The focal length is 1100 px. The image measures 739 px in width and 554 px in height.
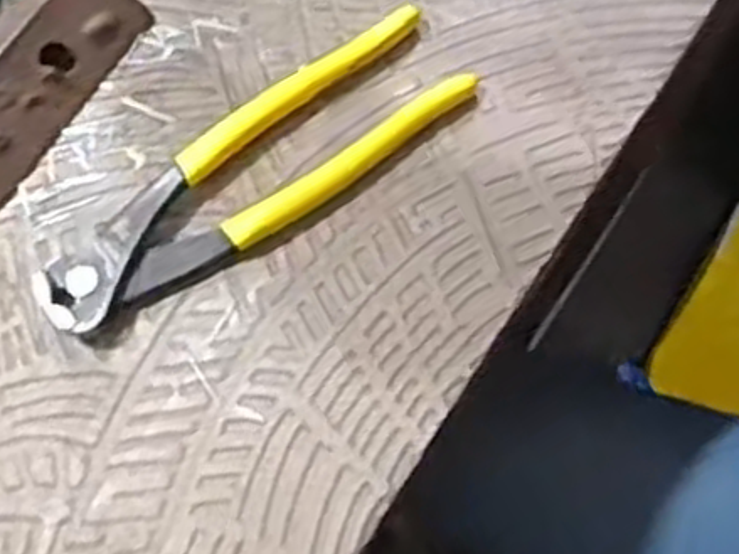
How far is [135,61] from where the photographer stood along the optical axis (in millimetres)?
430

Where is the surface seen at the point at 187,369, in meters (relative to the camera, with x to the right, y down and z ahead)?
(-0.061, 0.030, 0.396)

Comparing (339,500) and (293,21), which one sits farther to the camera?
(293,21)

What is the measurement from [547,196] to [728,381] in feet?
2.829

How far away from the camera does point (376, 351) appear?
392 mm

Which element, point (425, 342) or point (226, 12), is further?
point (226, 12)

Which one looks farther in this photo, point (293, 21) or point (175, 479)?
point (293, 21)

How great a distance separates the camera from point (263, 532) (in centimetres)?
38.2

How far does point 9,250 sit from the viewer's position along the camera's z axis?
0.413 metres

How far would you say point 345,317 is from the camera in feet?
1.302

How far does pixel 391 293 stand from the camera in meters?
0.397

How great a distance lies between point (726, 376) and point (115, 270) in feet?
3.063

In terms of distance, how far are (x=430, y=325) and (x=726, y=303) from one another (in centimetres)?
89.5

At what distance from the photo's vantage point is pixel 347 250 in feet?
1.323

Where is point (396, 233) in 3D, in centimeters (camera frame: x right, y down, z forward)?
(1.0, -1.6, 40.4)

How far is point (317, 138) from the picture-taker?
418 millimetres

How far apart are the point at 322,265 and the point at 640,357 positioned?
2.758 feet

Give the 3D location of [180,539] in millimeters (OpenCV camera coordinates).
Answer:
(-60, 84, 383)

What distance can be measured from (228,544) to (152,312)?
0.083 meters

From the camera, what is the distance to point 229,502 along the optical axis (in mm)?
384

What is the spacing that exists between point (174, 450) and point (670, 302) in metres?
0.898
